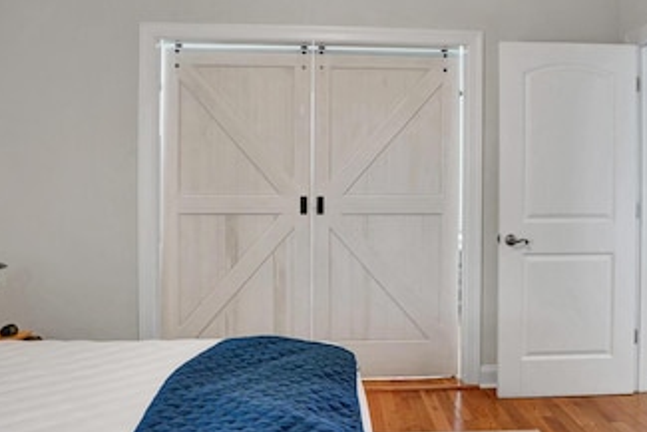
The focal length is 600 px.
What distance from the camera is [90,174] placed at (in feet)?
11.6

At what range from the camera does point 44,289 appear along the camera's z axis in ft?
11.8

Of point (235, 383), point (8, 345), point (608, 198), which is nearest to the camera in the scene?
point (235, 383)

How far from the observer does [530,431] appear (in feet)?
9.70

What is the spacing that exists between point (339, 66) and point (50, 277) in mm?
2057

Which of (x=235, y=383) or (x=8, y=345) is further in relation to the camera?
(x=8, y=345)

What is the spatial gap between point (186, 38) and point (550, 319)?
2.66 m

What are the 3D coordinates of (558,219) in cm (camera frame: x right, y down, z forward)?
(137, 2, 338)

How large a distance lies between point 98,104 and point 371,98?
5.15 feet

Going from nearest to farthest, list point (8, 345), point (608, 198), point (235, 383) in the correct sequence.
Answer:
point (235, 383)
point (8, 345)
point (608, 198)

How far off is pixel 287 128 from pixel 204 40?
70 cm

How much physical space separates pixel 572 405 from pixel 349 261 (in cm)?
149

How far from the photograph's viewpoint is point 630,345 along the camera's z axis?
3.43 metres

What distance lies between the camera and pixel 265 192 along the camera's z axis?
12.0ft

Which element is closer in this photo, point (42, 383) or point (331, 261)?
point (42, 383)

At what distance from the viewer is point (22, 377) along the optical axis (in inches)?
79.7

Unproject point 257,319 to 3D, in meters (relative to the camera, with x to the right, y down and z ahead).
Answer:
(-0.38, 0.61, 3.70)

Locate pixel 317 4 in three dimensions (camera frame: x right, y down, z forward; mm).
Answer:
(-26, -1242, 3458)

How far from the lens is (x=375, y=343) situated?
3705 millimetres

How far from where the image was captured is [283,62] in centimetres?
358

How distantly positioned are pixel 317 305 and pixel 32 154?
1847mm

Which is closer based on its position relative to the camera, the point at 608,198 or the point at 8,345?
the point at 8,345

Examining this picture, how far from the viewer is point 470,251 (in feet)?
11.6
